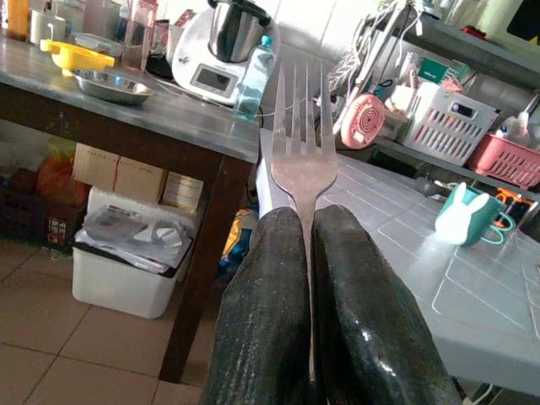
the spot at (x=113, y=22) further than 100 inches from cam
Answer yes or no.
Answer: No.
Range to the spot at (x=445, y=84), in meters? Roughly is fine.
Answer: 1.05
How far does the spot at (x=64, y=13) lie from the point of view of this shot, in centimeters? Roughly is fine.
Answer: 103
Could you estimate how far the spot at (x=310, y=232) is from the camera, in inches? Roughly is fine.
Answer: 4
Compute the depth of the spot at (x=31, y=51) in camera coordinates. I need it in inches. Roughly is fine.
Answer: 35
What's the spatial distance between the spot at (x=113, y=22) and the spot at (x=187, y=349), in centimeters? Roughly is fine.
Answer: 112
